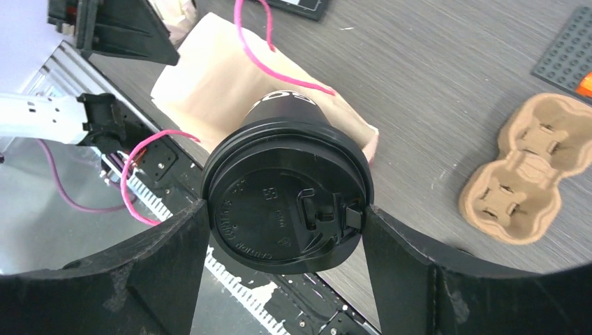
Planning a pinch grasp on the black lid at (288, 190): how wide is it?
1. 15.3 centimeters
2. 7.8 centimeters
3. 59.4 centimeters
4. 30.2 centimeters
2
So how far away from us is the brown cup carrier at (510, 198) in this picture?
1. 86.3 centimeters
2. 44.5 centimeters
2
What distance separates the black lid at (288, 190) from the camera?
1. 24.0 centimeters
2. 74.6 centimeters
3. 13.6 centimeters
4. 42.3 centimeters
3
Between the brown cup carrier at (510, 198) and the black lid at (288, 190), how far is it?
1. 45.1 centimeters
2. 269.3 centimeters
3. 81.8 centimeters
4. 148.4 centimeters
1
